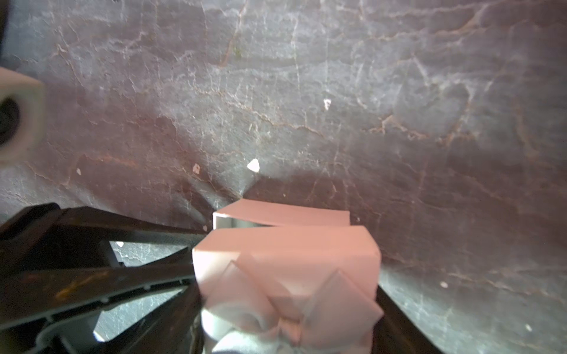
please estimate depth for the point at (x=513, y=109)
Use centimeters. 9.2 cm.
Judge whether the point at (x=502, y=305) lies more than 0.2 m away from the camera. Nope.
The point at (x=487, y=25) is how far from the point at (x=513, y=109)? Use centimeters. 3.8 cm.
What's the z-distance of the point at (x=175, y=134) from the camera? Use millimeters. 154 mm.
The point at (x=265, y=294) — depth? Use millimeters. 74 mm.
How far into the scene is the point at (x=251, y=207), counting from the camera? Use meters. 0.130 m.
